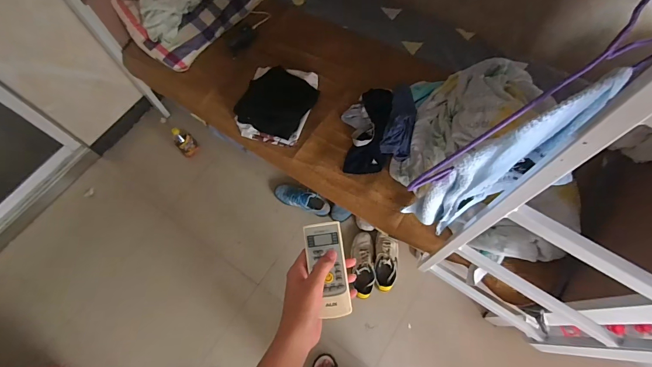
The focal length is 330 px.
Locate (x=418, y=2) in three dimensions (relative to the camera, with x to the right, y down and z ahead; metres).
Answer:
(0.523, -1.030, 1.895)

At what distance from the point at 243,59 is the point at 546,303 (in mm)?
1462

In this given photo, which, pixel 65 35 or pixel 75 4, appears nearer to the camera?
pixel 75 4

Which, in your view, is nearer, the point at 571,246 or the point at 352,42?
the point at 571,246

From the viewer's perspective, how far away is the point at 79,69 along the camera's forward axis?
1559mm

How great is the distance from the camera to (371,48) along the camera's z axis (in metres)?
1.487

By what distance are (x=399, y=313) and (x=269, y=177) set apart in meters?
0.918

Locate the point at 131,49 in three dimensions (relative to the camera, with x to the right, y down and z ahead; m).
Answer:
(-0.882, -0.604, 1.510)

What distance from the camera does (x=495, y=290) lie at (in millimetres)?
1051

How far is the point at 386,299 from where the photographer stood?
1441 millimetres

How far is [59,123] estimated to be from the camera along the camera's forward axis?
5.304ft

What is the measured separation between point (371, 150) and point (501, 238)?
523mm

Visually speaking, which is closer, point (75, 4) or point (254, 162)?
point (75, 4)

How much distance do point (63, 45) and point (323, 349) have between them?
172.4 centimetres

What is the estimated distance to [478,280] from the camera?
1048mm

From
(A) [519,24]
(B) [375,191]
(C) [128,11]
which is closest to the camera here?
(B) [375,191]

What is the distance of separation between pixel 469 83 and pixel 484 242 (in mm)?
556

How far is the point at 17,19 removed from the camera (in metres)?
1.268

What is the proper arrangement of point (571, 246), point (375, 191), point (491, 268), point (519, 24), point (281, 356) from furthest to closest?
1. point (519, 24)
2. point (375, 191)
3. point (491, 268)
4. point (571, 246)
5. point (281, 356)

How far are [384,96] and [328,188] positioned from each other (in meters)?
0.428

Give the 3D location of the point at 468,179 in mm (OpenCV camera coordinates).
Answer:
(199, -6, 466)

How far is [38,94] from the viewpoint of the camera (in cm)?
147.7

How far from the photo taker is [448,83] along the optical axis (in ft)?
4.154
